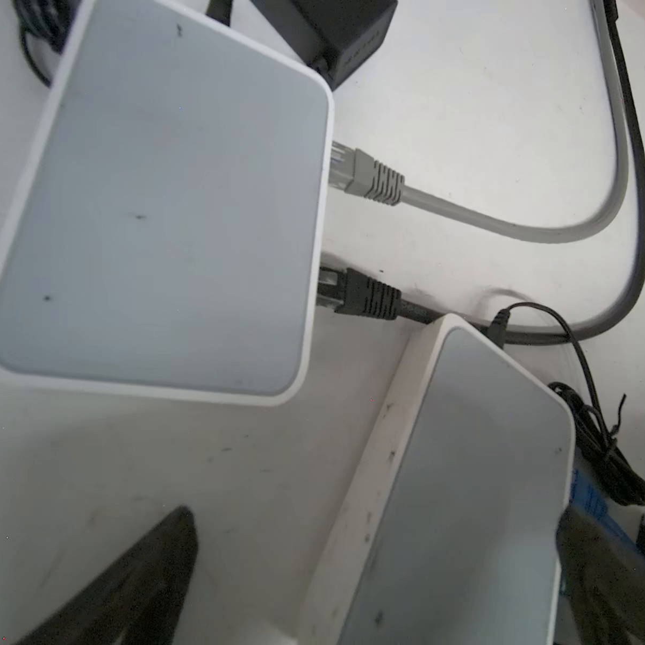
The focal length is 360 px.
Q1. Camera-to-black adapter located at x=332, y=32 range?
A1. 0.133 m

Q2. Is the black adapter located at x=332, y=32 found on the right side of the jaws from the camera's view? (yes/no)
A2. No

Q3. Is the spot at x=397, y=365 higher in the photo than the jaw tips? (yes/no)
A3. Yes

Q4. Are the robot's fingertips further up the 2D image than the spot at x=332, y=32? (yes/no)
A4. No

